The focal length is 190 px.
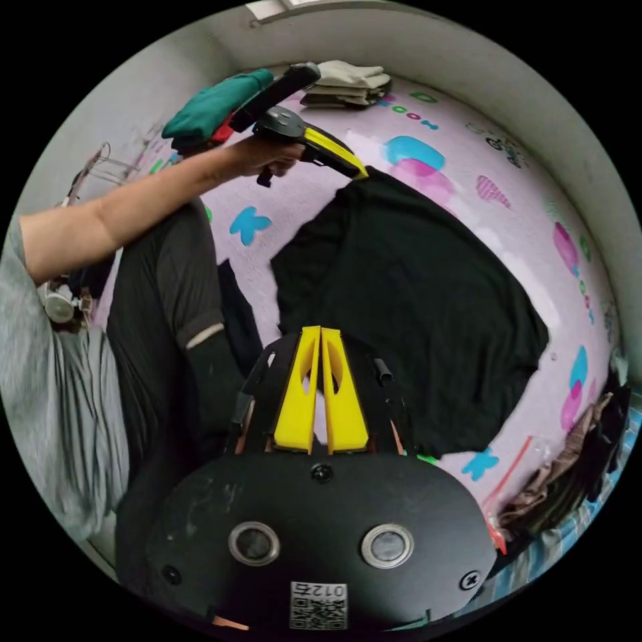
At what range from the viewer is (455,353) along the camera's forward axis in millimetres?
281

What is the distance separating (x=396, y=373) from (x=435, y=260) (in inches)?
8.31

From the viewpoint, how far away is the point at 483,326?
0.269 metres

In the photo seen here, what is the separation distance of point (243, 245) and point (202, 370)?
0.907 feet

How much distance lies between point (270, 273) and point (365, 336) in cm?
22.2

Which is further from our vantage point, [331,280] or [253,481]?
[331,280]

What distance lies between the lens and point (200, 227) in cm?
26.4

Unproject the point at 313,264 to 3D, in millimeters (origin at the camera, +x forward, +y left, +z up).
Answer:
(316, 14, 110)

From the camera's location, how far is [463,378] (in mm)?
276

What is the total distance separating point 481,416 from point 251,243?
60.4 cm

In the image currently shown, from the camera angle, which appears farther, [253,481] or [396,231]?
[396,231]

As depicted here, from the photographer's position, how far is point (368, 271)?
0.294 meters

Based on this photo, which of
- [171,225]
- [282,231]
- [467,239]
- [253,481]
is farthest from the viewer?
[282,231]

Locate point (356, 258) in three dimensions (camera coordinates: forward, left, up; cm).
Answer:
(29.5, -5.7, 11.4)

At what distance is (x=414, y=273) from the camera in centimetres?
28.8

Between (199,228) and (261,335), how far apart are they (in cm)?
23.1

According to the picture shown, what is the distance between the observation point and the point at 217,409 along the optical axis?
28.0 cm

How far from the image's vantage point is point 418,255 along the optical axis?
0.929ft

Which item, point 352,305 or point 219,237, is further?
point 219,237

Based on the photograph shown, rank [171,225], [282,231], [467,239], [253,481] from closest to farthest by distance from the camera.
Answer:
[253,481] < [171,225] < [467,239] < [282,231]

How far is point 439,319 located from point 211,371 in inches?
16.01

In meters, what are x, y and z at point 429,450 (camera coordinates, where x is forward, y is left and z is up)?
(0.279, -0.205, -0.235)

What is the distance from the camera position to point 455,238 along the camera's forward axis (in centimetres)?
27.2
